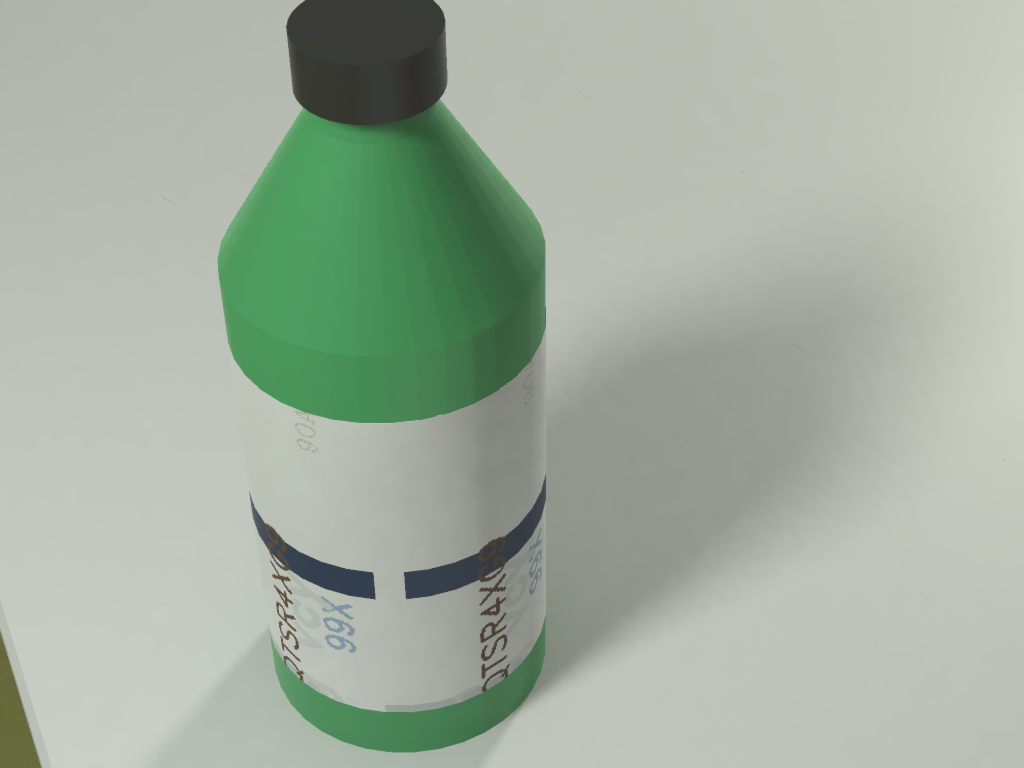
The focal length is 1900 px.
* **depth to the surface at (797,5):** 0.708 meters
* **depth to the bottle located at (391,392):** 0.375 meters
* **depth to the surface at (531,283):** 0.384 meters
